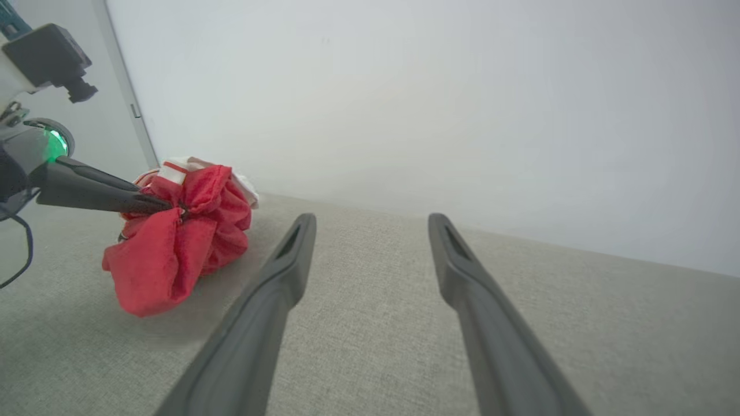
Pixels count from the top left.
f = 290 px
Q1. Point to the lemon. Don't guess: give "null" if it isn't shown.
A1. null

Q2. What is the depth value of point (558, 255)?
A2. 33.7 centimetres

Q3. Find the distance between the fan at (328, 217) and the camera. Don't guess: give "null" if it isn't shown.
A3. null

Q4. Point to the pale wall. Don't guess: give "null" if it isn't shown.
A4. (404, 87)

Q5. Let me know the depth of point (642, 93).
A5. 40.1 centimetres

